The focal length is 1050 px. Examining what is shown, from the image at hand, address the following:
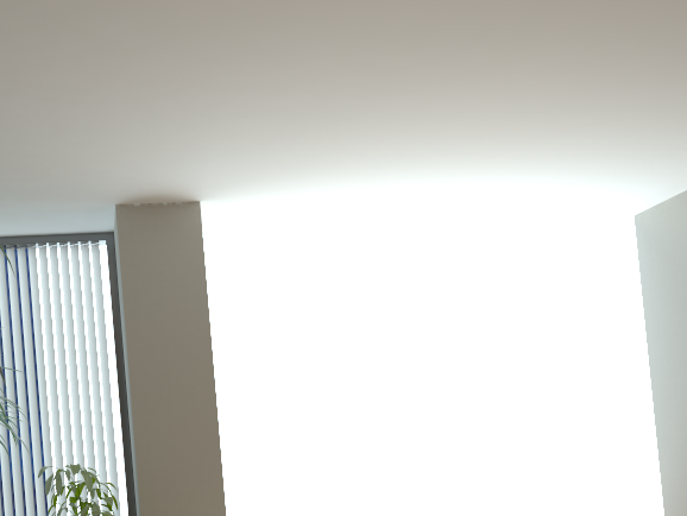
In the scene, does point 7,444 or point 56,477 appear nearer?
point 56,477

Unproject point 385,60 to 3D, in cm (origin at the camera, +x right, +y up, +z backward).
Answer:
(20, 95, -536)

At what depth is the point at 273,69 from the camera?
533cm

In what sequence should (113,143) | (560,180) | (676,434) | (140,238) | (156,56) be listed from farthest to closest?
(676,434) > (560,180) > (140,238) > (113,143) > (156,56)

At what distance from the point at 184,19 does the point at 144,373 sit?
130 inches

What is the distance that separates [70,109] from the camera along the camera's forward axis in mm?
5577

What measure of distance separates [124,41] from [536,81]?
2.28 metres

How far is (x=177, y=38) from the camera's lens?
484cm

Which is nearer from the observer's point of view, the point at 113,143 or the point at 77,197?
the point at 113,143

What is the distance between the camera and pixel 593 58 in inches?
222

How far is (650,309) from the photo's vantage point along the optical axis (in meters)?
9.39

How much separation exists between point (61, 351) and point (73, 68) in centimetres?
361

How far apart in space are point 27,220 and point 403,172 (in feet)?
9.01

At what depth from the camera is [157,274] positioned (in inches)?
295

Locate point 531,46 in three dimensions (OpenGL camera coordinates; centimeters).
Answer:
(92, 102, -539)

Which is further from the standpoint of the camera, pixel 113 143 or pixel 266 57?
pixel 113 143

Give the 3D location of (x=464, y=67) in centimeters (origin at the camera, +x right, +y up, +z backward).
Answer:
(61, 95, -557)

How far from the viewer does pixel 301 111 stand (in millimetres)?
5969

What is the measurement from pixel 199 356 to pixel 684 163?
12.5 feet

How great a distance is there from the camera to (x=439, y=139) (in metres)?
6.76

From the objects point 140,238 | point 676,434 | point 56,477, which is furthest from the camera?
point 676,434

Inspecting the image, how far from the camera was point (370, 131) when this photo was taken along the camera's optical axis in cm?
645

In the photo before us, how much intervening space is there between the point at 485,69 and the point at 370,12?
3.43 ft
